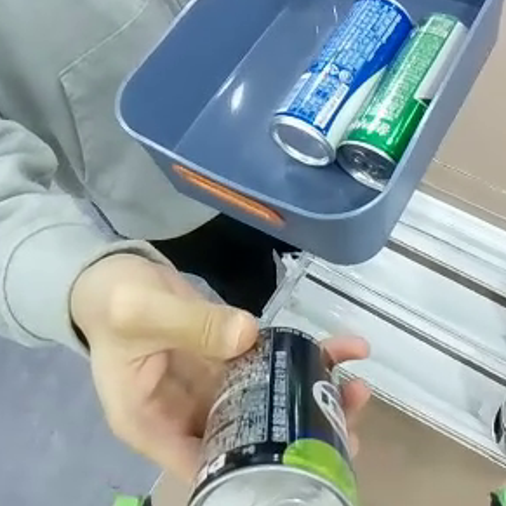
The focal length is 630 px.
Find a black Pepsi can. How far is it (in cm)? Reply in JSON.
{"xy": [273, 479], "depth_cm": 18.3}
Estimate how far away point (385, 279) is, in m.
0.65
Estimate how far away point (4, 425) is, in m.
1.71
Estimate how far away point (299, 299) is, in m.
0.66
